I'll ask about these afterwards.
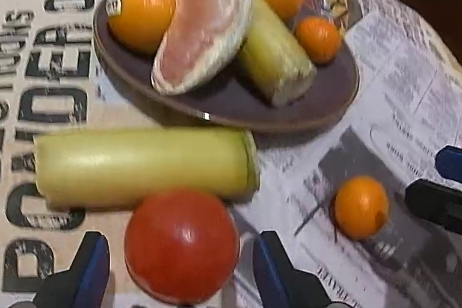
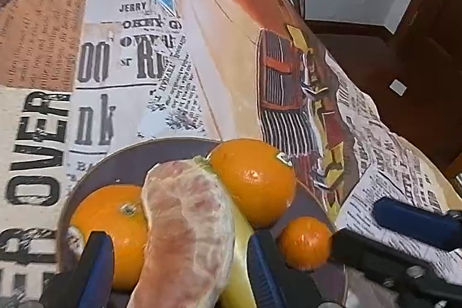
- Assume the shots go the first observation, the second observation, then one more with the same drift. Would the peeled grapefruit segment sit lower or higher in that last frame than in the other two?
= lower
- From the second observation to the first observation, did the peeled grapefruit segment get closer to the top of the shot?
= yes
